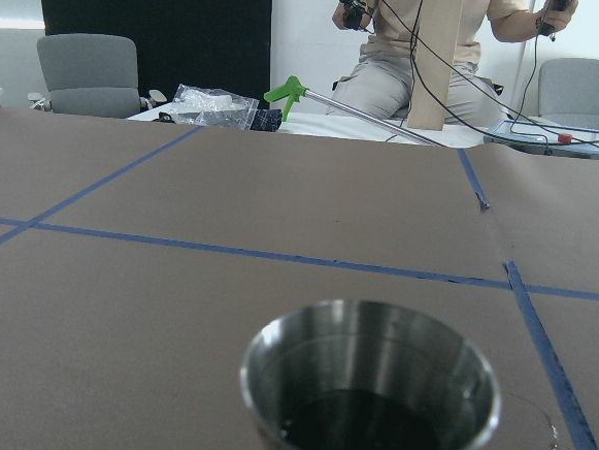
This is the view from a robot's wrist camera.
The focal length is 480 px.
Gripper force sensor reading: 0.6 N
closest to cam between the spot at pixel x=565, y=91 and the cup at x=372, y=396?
the cup at x=372, y=396
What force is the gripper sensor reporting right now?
0.6 N
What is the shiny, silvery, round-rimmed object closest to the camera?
A metal cup
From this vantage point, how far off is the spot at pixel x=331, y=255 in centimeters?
38.6 centimeters
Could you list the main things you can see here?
Metal cup, table, tape lines, chairs, plastic bag, cables, green-ended tool, a person
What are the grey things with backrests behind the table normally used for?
They are chairs, used for sitting on.
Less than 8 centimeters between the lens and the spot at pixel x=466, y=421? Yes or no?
no
